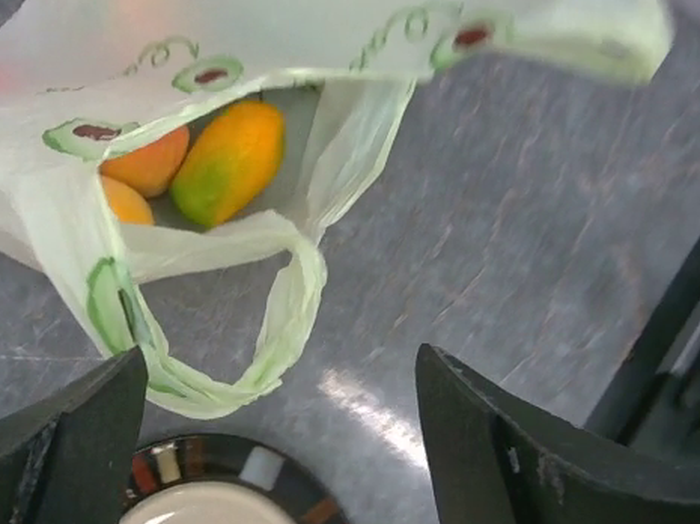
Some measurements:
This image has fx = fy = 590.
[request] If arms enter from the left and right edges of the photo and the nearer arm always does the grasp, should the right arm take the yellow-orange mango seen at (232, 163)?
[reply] no
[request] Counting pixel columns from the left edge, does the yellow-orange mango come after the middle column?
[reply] no
